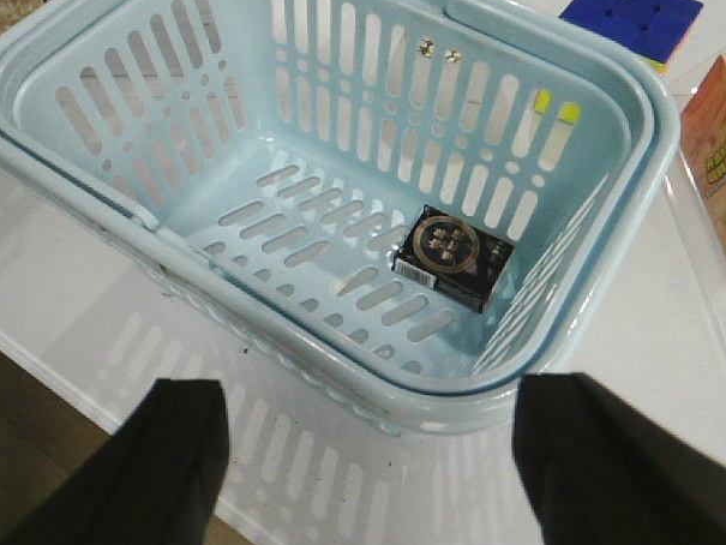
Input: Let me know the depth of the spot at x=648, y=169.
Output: About 27.1 cm
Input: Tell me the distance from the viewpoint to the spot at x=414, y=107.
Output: About 39.8 cm
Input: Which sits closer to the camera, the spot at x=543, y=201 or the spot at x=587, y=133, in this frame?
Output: The spot at x=587, y=133
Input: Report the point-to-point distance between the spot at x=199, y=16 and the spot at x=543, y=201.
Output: About 25.5 cm
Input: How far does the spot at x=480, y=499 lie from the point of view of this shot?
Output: About 37.8 cm
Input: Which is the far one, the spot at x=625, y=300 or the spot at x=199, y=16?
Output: The spot at x=625, y=300
